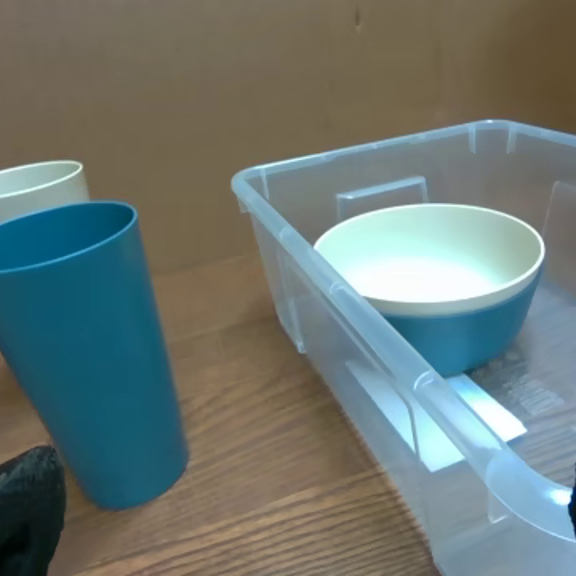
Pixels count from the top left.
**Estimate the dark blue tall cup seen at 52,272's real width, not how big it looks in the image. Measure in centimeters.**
7.6

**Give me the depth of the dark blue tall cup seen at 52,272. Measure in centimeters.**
22.9

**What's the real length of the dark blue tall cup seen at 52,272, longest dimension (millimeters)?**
178

